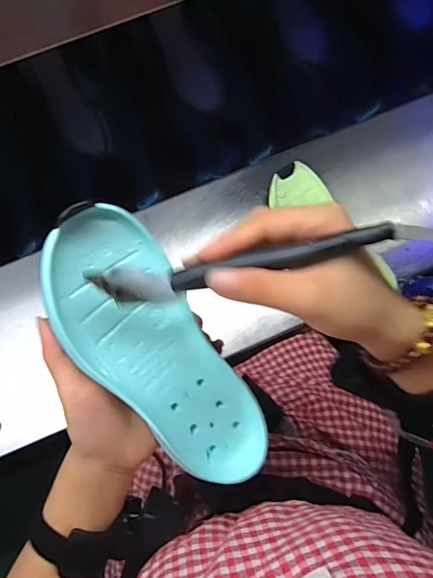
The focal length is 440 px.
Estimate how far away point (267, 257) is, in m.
0.231
